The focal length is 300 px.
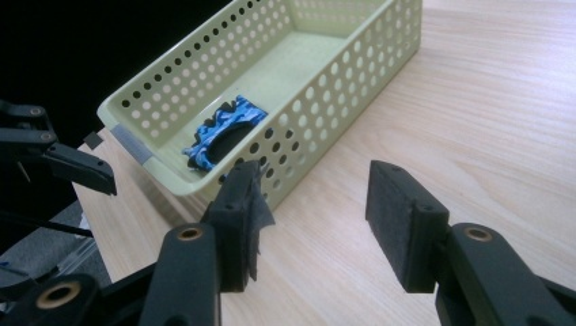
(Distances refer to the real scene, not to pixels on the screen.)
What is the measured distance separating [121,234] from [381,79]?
0.988 ft

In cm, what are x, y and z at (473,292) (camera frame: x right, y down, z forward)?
(3.5, 2.4, 5.5)

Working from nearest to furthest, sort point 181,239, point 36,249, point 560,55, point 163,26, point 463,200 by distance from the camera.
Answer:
point 181,239, point 463,200, point 560,55, point 163,26, point 36,249

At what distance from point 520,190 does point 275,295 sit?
181 millimetres

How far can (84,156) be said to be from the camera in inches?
6.96

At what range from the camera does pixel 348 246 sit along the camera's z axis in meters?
0.21

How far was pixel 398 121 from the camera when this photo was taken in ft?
0.87

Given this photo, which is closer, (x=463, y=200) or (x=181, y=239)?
(x=181, y=239)

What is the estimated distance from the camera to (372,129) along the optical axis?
269 mm

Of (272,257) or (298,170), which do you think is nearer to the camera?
(272,257)

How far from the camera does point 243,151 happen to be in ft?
0.64

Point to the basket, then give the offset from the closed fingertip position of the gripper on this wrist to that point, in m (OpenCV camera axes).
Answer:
(340,75), offset (0.033, -0.076, 0.122)

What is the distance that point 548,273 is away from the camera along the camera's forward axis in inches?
6.43

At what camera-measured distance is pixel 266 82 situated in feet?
1.23

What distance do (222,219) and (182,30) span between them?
118.7cm

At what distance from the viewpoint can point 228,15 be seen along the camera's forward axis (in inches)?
14.15

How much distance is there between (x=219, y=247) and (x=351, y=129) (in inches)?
8.92

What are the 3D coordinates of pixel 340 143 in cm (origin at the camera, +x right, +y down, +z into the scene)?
(4.9, -1.8, 27.2)
